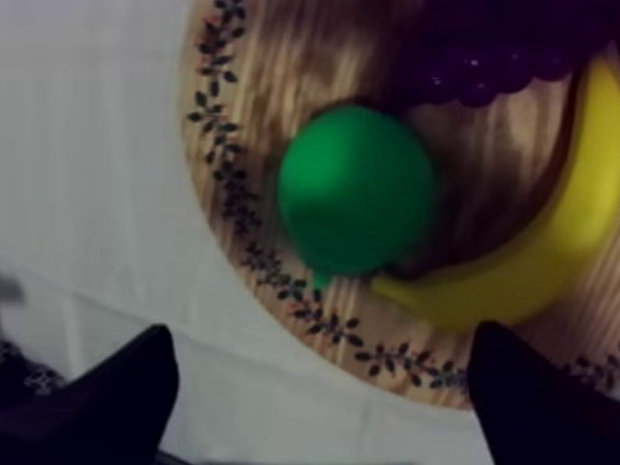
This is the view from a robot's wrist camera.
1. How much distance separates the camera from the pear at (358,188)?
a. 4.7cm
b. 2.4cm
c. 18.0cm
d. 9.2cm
c
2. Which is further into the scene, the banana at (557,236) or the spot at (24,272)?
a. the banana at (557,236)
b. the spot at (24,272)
b
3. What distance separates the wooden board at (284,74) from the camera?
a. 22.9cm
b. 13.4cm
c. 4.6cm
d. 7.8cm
a
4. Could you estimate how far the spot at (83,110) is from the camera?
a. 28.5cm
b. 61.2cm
a
